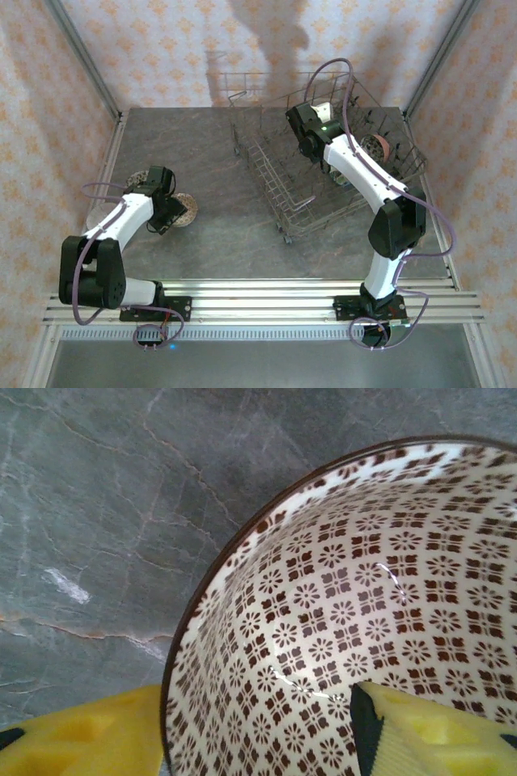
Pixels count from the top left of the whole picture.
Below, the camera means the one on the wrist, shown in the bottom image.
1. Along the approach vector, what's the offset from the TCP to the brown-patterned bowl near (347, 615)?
1.3 in
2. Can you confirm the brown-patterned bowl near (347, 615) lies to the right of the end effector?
Yes
